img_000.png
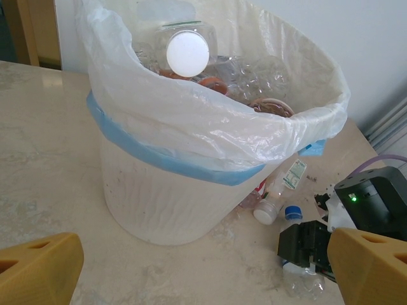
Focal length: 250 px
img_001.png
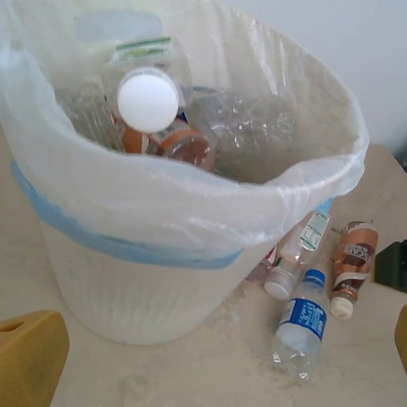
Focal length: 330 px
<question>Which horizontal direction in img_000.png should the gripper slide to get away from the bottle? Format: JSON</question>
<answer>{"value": "left"}</answer>
